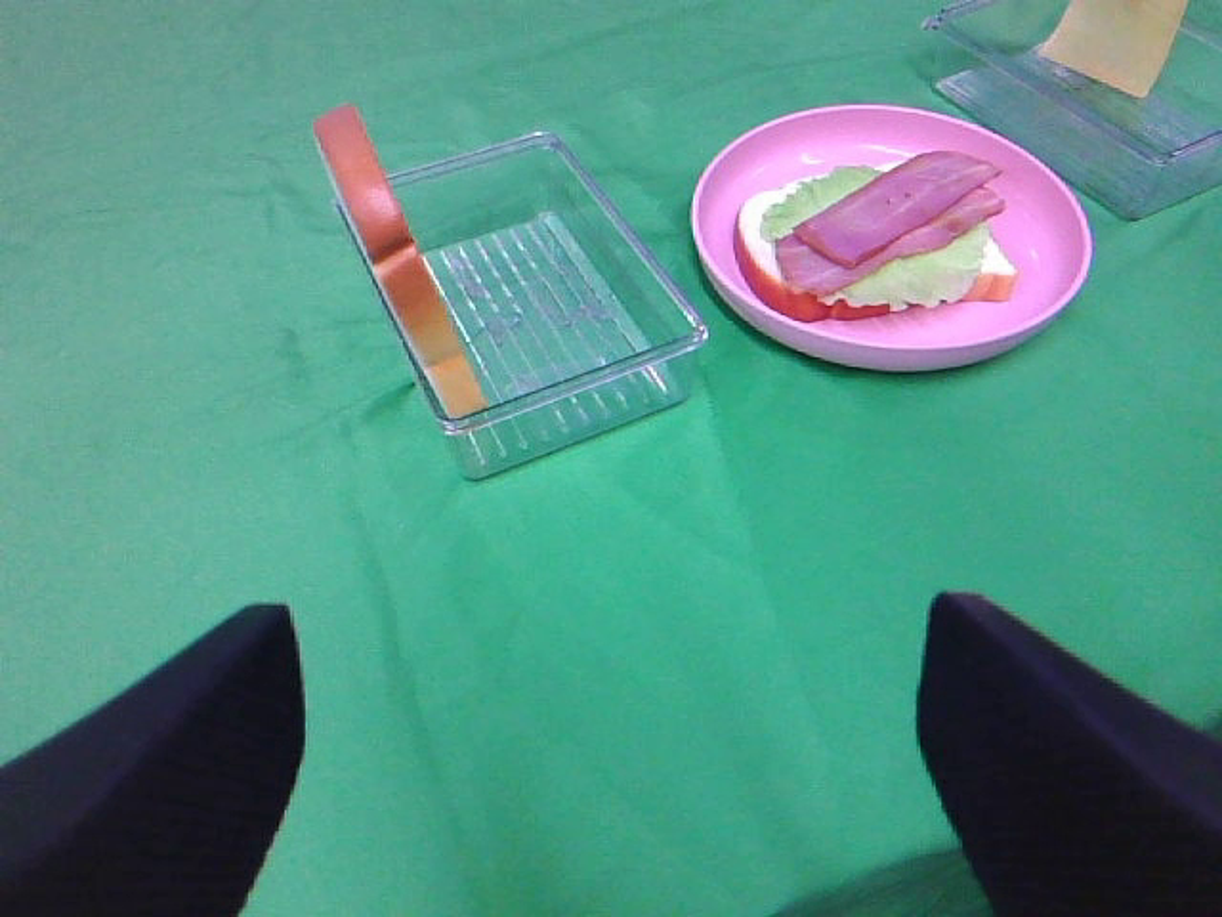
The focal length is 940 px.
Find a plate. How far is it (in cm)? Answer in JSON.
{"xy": [1041, 230], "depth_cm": 52.7}
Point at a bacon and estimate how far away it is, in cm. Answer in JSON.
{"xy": [919, 190], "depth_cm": 51.3}
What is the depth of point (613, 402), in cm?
46.2
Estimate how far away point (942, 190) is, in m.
0.51
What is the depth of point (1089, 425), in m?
0.46
